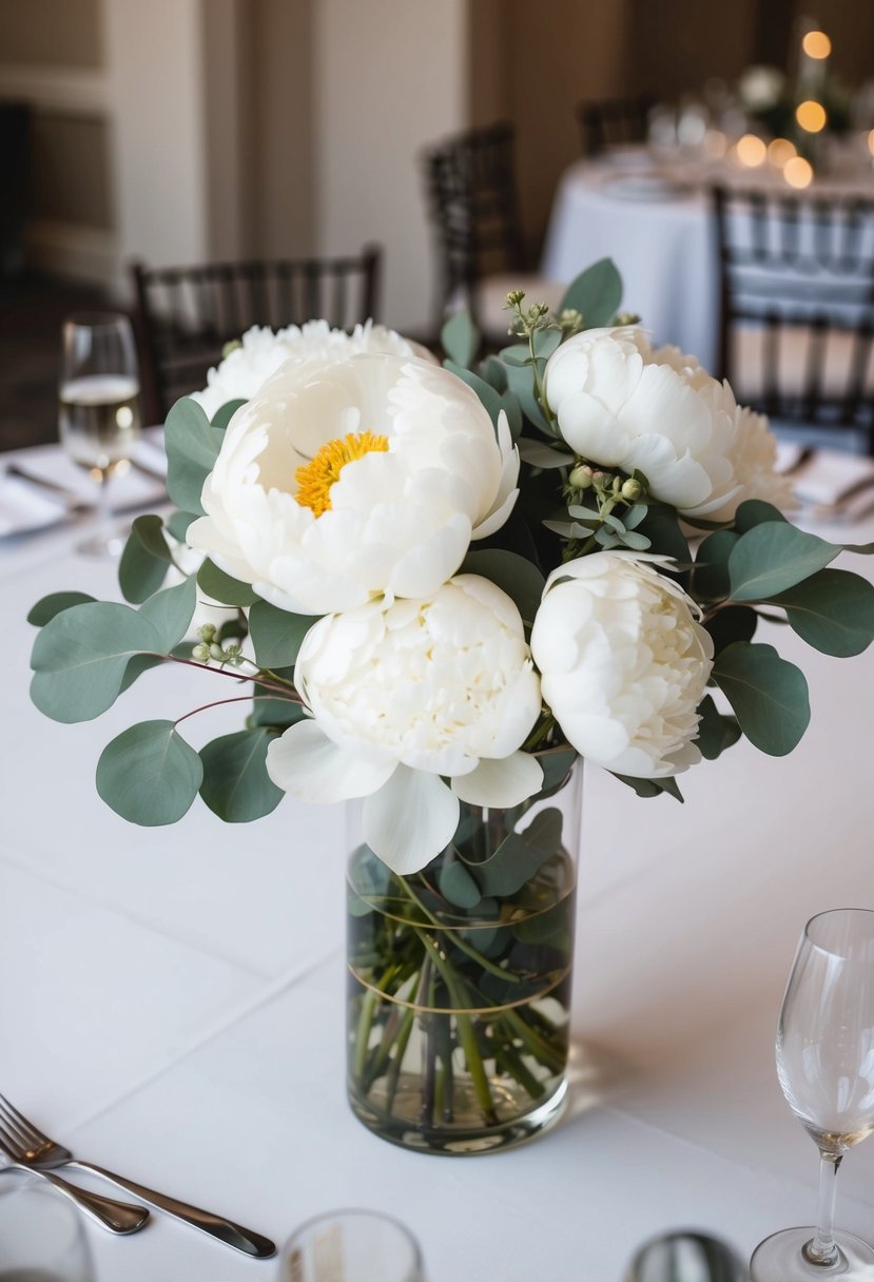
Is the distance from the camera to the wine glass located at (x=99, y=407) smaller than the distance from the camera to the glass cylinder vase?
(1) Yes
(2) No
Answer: 2
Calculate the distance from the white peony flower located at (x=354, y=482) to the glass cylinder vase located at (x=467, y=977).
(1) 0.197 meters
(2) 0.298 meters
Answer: 2
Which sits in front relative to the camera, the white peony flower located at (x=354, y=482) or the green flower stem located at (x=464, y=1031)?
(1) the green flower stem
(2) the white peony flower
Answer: 2
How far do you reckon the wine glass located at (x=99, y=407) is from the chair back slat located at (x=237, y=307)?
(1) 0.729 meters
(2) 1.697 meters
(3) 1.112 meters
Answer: 3
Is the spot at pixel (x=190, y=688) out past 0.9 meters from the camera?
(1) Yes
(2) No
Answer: 1
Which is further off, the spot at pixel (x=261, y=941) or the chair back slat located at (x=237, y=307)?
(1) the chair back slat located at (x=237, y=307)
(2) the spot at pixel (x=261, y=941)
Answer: 1
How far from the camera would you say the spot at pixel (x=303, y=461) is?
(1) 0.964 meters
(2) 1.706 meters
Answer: 1
